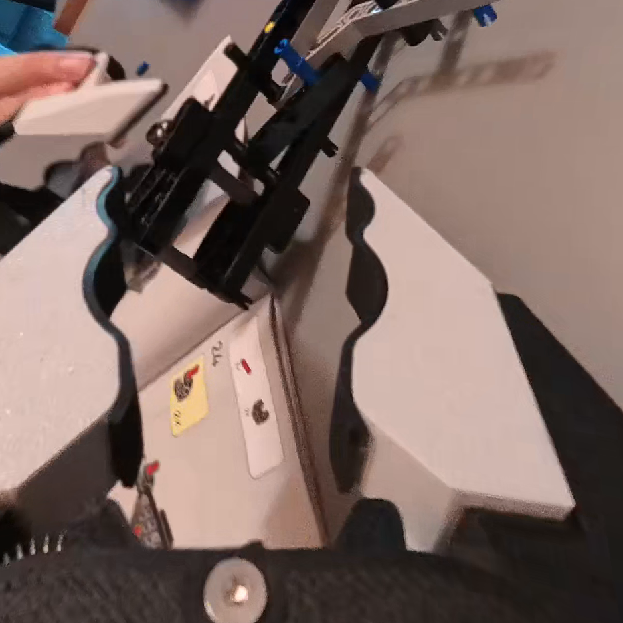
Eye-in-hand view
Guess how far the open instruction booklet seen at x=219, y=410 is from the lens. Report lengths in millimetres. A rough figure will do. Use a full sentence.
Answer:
The distance from the camera to the open instruction booklet seen at x=219, y=410 is 211 millimetres.
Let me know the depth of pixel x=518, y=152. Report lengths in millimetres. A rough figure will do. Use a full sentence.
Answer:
In camera coordinates, pixel x=518, y=152 has a depth of 152 millimetres.
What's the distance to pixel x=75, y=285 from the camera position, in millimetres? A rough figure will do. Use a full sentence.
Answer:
In camera coordinates, pixel x=75, y=285 has a depth of 87 millimetres.
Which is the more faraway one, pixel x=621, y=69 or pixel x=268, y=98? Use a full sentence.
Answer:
Of pixel x=621, y=69 and pixel x=268, y=98, the one with the larger depth is pixel x=268, y=98.
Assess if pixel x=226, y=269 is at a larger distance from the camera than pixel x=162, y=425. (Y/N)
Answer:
N
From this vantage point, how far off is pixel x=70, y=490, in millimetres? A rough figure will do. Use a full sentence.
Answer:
The distance from the camera to pixel x=70, y=490 comes out to 69 millimetres.
